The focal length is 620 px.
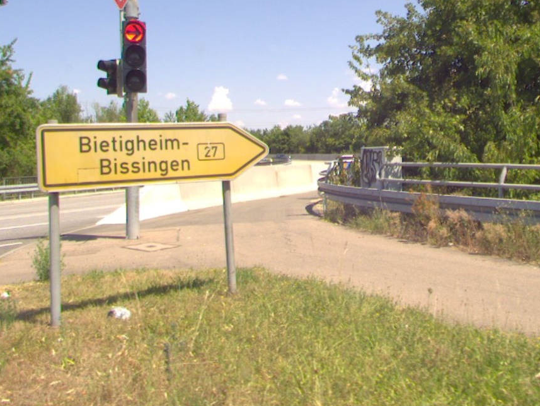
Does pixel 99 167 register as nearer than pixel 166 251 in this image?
Yes

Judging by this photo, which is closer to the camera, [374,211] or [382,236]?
[382,236]

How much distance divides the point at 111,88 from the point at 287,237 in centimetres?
383

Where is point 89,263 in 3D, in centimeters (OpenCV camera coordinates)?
(-229, 73, 834)

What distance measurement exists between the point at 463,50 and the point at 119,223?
7715 mm

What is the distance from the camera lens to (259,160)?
5.90 m

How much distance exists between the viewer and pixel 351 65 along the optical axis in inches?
765

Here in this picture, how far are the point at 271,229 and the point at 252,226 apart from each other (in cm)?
63

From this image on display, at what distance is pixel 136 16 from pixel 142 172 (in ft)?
19.5

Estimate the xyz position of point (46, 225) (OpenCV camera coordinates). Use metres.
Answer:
(-4.92, 0.44, 14.51)

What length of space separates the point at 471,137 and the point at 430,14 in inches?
138

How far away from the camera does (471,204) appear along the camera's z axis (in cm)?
815

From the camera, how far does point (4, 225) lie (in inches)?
597

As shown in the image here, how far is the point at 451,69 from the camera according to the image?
12.7 m

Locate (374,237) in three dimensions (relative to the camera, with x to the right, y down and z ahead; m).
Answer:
(1.56, 0.49, 9.13)

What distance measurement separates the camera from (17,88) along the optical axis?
36.3 m

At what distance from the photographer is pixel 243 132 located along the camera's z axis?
5.80 metres

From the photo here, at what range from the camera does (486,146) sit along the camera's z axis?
979cm

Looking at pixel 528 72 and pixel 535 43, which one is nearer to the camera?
pixel 535 43

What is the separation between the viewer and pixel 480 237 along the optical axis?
749 cm

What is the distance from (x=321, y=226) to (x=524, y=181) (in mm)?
3818

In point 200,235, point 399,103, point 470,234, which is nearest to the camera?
point 470,234

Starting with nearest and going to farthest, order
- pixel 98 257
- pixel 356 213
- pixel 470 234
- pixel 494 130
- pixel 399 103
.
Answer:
pixel 470 234 → pixel 98 257 → pixel 494 130 → pixel 356 213 → pixel 399 103
